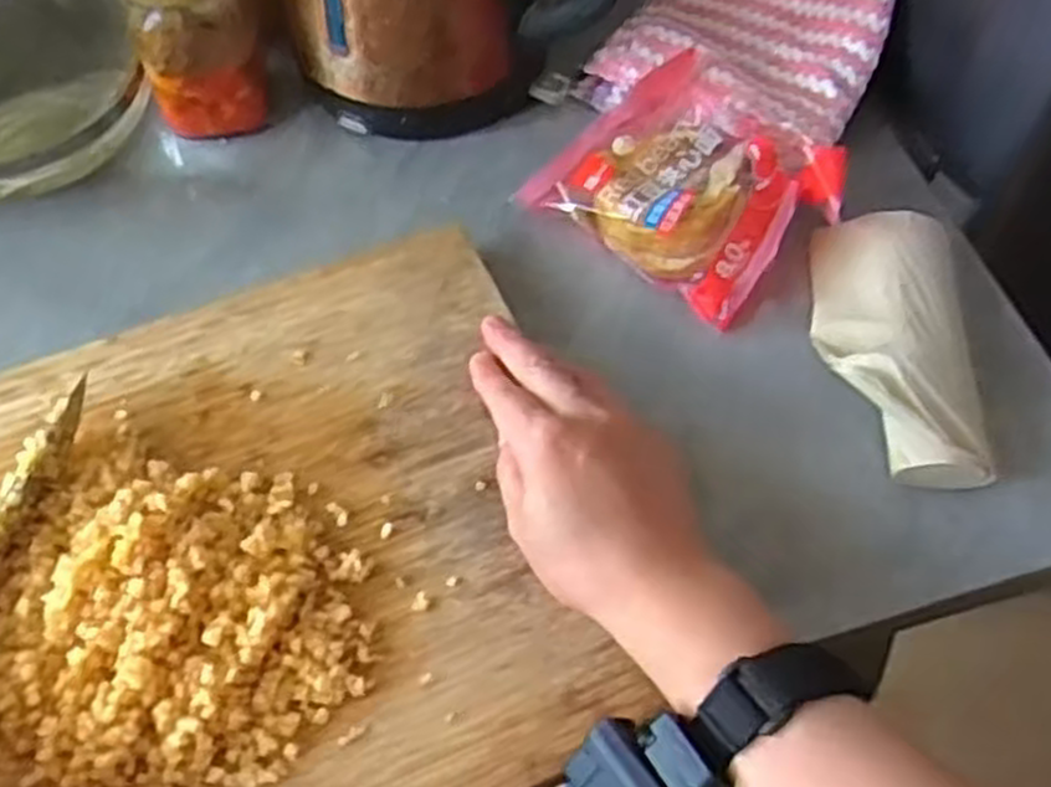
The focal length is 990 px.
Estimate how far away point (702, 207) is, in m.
0.51
